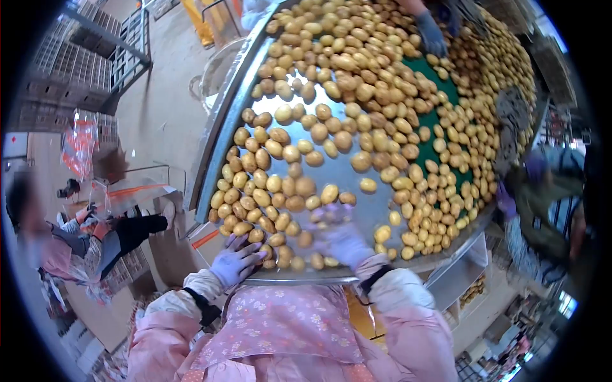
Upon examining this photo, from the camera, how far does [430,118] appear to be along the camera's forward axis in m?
0.464

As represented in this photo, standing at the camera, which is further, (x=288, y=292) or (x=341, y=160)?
(x=341, y=160)

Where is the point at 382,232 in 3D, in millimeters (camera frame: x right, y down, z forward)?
(232, 125, 507)

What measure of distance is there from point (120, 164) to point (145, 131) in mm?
370

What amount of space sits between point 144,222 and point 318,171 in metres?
1.492

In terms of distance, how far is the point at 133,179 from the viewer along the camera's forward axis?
45.35 inches

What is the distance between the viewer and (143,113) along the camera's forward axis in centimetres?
117.9

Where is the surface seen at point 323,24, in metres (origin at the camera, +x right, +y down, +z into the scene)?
(0.071, -0.496, 0.435)

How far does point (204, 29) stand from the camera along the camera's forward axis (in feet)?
3.234

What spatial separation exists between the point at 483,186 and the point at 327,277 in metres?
0.626

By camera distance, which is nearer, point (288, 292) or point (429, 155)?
point (288, 292)

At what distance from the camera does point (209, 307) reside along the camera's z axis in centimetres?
37.8

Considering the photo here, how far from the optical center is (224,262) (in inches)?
18.49

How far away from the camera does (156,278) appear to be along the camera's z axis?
49.90 inches

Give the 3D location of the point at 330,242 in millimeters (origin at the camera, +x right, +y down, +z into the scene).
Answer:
(79, 144, 500)

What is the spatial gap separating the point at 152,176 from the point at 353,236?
1.479 meters

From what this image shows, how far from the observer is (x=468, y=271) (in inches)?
26.68

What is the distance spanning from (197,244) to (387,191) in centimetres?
70.8

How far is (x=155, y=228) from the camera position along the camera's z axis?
3.978 ft

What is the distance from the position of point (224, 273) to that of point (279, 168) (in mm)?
321
